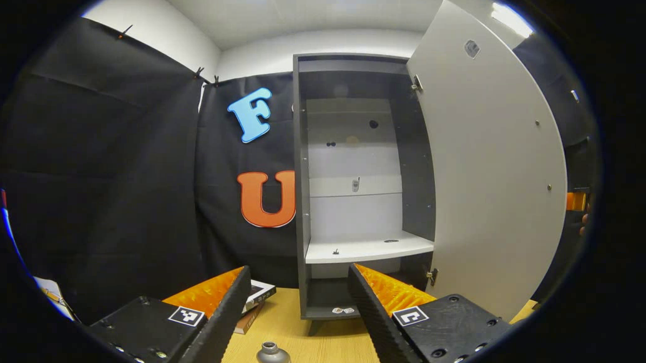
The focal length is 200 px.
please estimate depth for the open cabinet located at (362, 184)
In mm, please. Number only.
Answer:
683
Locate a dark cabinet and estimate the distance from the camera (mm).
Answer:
(306, 309), 434mm
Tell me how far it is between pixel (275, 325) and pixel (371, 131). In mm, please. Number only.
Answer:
847
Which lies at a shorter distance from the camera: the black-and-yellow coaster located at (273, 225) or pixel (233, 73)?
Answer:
no black-and-yellow coaster in this image
